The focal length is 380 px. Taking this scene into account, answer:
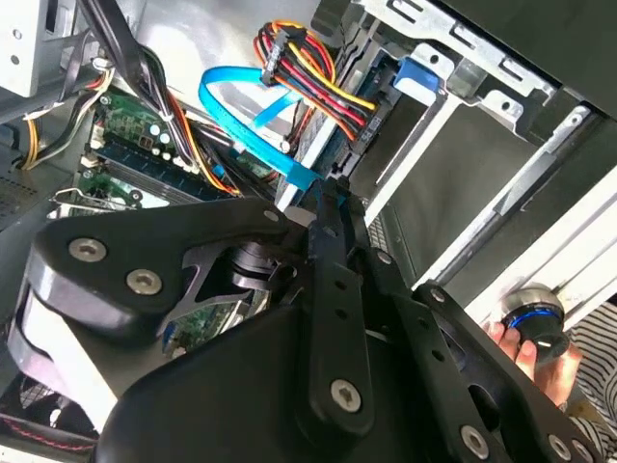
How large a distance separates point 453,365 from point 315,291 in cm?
3.4

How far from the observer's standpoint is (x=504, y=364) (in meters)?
0.10

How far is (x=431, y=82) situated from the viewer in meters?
0.15

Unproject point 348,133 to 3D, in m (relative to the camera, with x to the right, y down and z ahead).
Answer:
(0.018, -0.041, 0.162)

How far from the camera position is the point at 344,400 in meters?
0.06

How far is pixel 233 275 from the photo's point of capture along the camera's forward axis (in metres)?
0.11

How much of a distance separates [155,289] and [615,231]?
0.44 metres

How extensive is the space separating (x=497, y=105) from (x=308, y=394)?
142 millimetres

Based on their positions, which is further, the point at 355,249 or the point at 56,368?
the point at 355,249

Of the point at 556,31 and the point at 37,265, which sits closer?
the point at 37,265

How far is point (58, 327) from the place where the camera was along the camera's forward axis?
6.7 centimetres

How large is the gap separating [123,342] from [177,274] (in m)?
0.02

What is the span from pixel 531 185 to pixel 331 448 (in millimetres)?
144

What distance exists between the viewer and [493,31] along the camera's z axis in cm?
12.4

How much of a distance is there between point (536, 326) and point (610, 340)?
393 mm

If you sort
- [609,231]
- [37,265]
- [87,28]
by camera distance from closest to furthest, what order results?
[37,265] < [87,28] < [609,231]

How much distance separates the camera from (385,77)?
0.16 m

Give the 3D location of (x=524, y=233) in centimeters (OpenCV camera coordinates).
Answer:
(9.6, 0.2, 16.6)

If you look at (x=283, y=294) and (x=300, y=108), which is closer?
(x=283, y=294)

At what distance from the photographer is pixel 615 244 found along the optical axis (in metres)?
0.38

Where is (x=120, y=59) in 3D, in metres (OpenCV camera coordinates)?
(-0.095, -0.087, 0.194)

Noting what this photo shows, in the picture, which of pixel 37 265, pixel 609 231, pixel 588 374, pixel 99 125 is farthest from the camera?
pixel 588 374

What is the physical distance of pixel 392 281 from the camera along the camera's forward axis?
116mm
